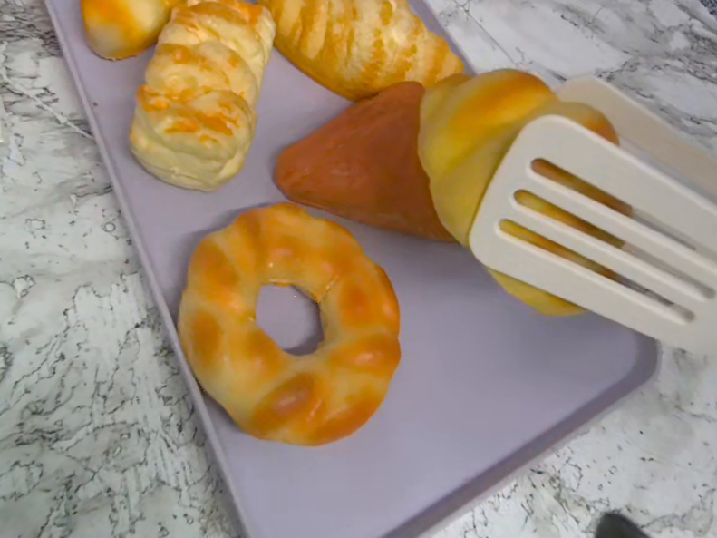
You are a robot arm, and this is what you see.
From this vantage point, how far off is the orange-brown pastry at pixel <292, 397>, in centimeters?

Roughly 24.6 cm.

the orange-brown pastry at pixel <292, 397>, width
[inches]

3.9 in, roughly.

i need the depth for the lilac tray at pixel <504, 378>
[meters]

0.315 m or so.

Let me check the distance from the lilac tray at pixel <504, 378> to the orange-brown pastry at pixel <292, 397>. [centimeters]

That's roughly 13.1 cm.

